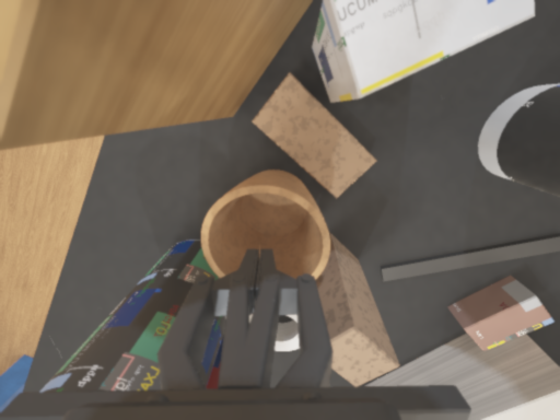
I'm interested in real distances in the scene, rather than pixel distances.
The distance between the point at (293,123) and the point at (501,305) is 0.197 m.
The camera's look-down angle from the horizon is 66°.
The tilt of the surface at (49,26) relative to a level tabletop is 90°.
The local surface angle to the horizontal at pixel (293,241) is 82°.
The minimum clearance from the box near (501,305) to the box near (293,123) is 0.144 m.
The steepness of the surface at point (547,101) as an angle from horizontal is 90°.
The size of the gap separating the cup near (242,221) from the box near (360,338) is 0.012 m.
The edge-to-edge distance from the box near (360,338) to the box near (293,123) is 0.034 m.
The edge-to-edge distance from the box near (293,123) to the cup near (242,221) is 0.008 m.
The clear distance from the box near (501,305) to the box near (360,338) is 0.090 m.
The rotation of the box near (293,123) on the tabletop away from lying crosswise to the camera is 41°.
